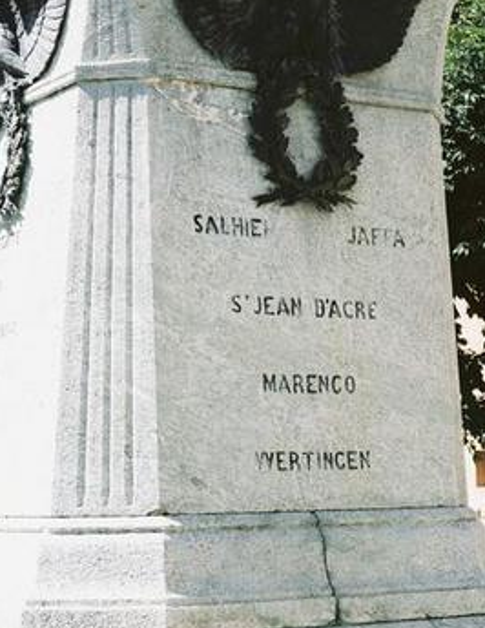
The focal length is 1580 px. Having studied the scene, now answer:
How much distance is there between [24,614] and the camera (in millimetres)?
5133

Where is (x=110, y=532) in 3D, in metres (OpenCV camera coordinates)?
(-0.44, 0.72, 5.26)

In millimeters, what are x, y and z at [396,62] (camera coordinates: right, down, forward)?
(603, -982, 6187)

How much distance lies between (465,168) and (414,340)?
43.1 ft

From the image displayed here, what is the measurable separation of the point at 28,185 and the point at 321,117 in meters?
1.11

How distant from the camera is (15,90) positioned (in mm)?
5941

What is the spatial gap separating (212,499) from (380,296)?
107 centimetres

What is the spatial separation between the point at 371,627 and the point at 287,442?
0.71 meters

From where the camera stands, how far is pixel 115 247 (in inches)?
216

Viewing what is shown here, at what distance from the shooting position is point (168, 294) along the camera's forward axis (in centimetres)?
548

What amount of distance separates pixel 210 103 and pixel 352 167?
2.01 ft

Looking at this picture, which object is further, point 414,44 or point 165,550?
point 414,44

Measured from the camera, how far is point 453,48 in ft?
64.5

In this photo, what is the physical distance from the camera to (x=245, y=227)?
570 cm

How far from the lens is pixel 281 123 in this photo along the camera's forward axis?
19.0 ft

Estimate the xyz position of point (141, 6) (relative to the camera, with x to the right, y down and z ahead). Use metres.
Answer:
(-0.36, -1.08, 5.60)

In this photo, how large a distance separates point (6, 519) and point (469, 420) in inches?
569

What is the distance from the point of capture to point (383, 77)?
20.1 ft

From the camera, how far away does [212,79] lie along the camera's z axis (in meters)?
5.71
